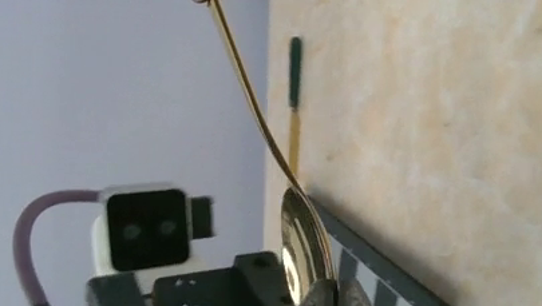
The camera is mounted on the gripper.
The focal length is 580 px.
1. From the camera's point of view, is the spot at pixel <292, 124> or the spot at pixel <233, 209> farther away? Use a full sentence.
Out of the spot at pixel <233, 209> and the spot at pixel <292, 124>, the one further from the camera is the spot at pixel <233, 209>.
2. ok so the spot at pixel <262, 4> and the spot at pixel <410, 106>, which one is further away from the camera in this shot
Use a full sentence.
For the spot at pixel <262, 4> versus the spot at pixel <410, 106>, the deeper object is the spot at pixel <262, 4>.
3. Can you tell how far the spot at pixel <419, 231> is from the camera? Round it. Use a full sentence.
The spot at pixel <419, 231> has a depth from the camera of 42 centimeters.
